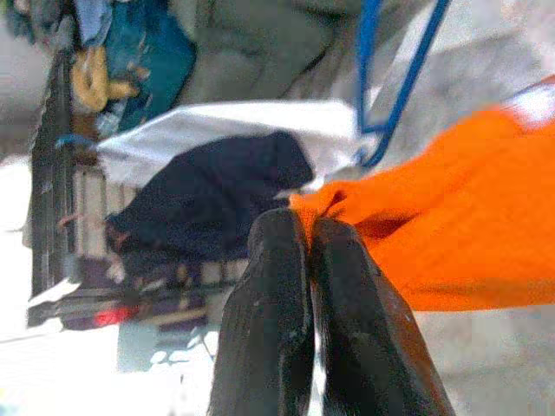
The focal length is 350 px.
Question: Of point [476, 265] and point [199, 156], which is a longer way from the camera?
Answer: Point [199, 156]

Question: Could you work out the distance between point [282, 255] and point [410, 326]? [mm]
Answer: 27 mm

Question: I'm wondering how far point [110, 91] is from point [358, 217]. [mm]
Answer: 1293 mm

Question: the camera and point [505, 26] less than 550 mm apart? Return a boolean.
Answer: False

Question: Taking depth into account, what's the distance between point [199, 156] and point [505, 26]? [mm]
Answer: 725 mm

